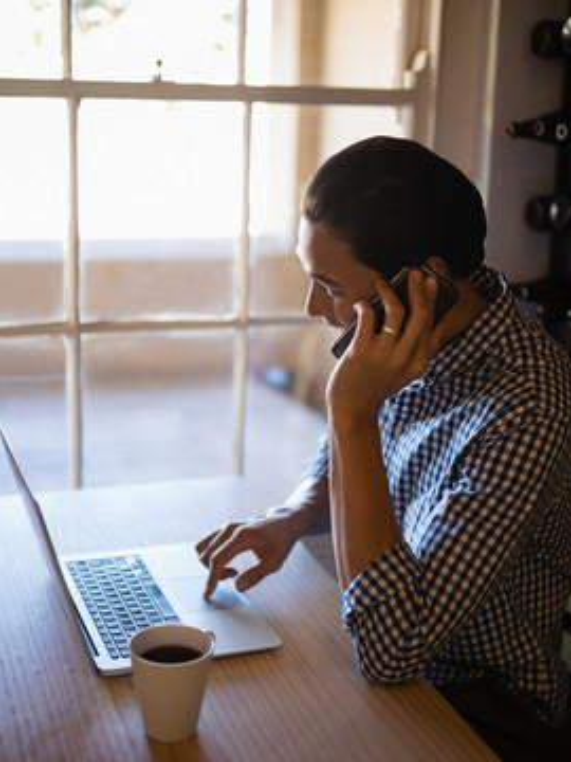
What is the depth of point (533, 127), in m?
1.994
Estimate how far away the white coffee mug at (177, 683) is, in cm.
117.0
